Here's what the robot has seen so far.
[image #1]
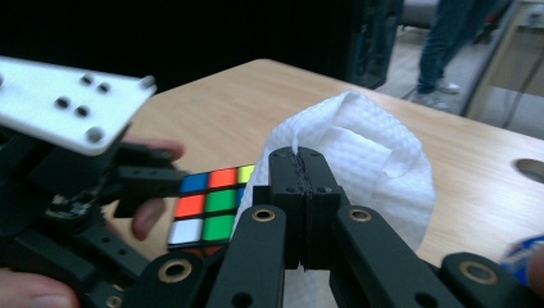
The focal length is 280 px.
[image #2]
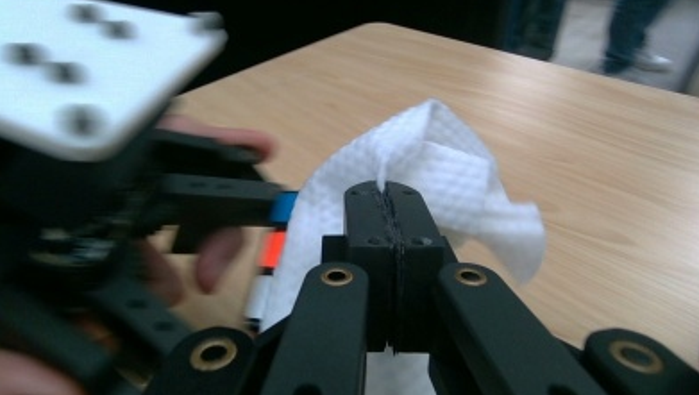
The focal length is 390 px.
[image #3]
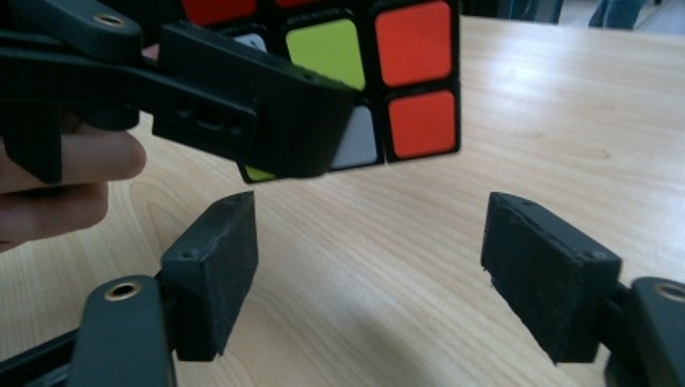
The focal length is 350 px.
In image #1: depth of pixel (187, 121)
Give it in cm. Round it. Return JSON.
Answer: {"value_cm": 44}
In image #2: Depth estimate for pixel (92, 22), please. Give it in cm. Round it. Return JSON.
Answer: {"value_cm": 7}
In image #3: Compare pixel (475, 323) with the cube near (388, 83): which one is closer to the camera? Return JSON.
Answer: {"value": "cube near (388, 83)"}
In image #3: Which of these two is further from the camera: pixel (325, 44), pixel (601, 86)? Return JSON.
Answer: {"value": "pixel (601, 86)"}
